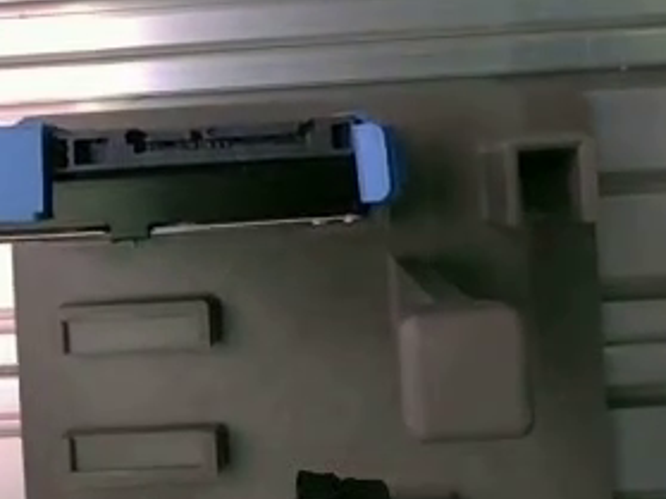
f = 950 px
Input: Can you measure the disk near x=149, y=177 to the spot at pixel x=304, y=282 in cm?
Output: 15.5
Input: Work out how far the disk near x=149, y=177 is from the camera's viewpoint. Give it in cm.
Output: 20.3
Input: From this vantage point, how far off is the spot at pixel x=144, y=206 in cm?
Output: 20.3
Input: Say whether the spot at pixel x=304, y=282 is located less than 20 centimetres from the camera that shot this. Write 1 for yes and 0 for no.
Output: 0
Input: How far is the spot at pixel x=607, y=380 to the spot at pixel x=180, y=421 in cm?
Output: 15.9
